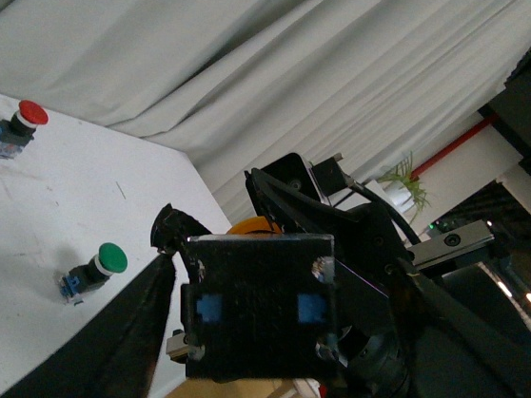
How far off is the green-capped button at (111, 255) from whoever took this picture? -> 0.424 metres.
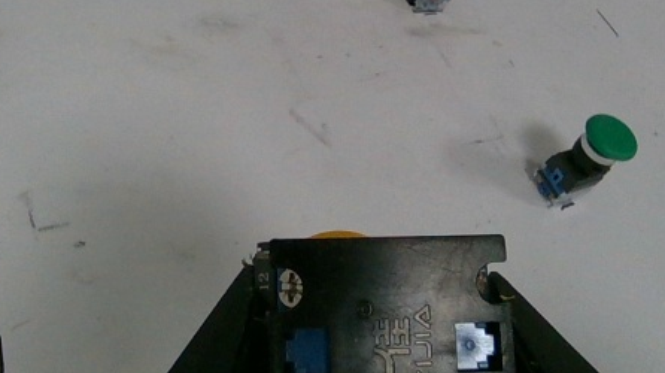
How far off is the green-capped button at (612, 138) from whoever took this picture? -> 0.411 metres.
